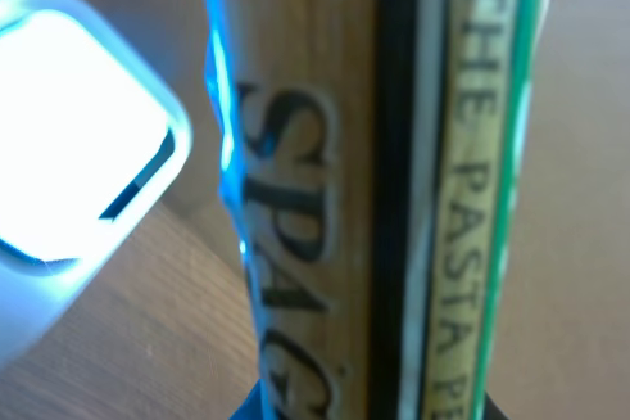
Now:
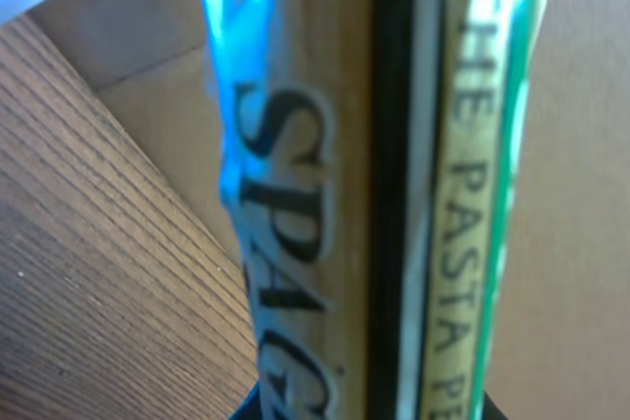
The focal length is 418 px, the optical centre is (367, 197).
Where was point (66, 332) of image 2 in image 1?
[178, 390]
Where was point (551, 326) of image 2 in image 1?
[578, 354]
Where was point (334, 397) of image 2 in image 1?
moved
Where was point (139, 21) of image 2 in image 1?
[204, 167]
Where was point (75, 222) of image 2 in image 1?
[177, 314]
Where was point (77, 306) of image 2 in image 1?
[184, 372]
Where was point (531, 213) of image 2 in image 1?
[526, 258]
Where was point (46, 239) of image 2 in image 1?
[161, 328]
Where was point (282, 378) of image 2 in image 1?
on the gripper
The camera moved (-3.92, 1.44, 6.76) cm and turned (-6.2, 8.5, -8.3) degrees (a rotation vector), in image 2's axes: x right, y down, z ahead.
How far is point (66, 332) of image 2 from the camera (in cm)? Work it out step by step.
In image 1: (178, 390)
Lens distortion: small
Without the rotation = (178, 390) rotated by (6.2, -8.5, 8.3) degrees = (83, 317)
Shift in x = 83 - 66 = 17 px
Pixels from centre = 83 - 367 = -284 px
Depth = (focal length * move right - pixels from centre * move ahead) / shift = (418 * (-3.92) - (-284) * 6.76) / 17 = (-1638.56 - (-1919.84)) / 17 = 281.28 / 17 = 16.5 cm
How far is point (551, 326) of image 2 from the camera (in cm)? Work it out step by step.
In image 1: (578, 354)
Lens distortion: small
Without the rotation = (578, 354) rotated by (6.2, -8.5, 8.3) degrees = (480, 319)
Shift in x = 480 - 551 = -71 px
Pixels from centre = 480 - 367 = 113 px
Depth = (focal length * move right - pixels from centre * move ahead) / shift = (418 * (-3.92) - 113 * 6.76) / (-71) = (-1638.56 - 763.88) / (-71) = -2402.44 / (-71) = 33.8 cm
